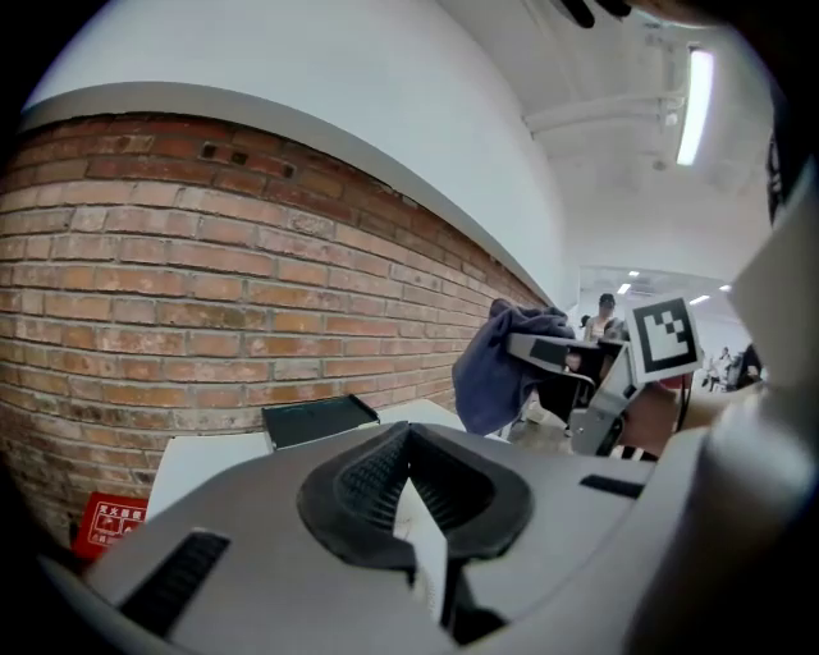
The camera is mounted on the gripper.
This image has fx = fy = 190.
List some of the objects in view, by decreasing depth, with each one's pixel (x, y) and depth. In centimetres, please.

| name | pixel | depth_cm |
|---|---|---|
| dark green tray | [291, 425] | 34.3 |
| dark blue jacket | [492, 386] | 20.7 |

